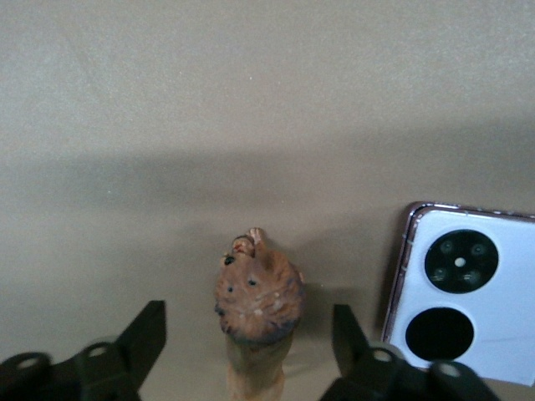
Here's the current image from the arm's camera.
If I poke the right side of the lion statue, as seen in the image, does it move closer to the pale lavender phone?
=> No
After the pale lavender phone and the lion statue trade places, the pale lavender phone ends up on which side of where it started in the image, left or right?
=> Left
